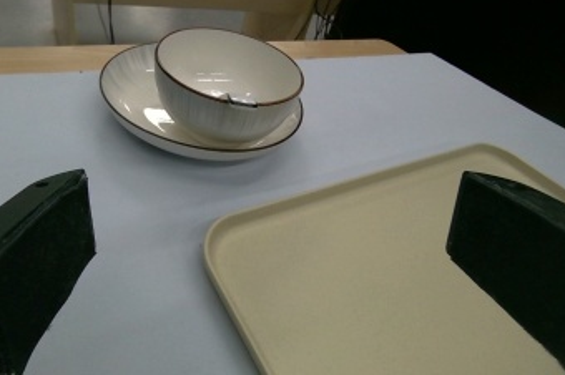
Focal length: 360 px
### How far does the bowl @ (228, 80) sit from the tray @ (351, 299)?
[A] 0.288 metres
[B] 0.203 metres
B

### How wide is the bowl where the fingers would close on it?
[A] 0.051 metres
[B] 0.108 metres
B

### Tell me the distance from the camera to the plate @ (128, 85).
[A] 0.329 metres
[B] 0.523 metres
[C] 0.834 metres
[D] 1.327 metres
A

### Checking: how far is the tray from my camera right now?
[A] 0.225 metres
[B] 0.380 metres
A

